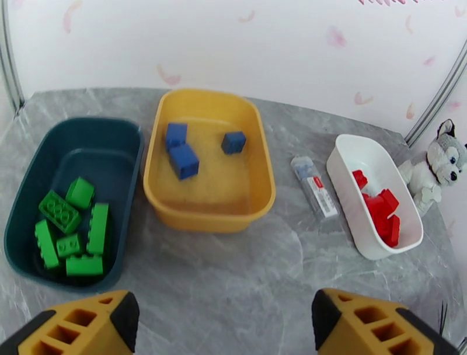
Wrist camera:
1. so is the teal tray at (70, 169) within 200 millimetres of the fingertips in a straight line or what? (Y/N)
N
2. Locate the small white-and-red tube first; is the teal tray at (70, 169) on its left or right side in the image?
left
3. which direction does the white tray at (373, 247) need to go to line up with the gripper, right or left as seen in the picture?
left
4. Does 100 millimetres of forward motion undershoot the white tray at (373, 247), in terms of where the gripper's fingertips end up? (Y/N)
Y
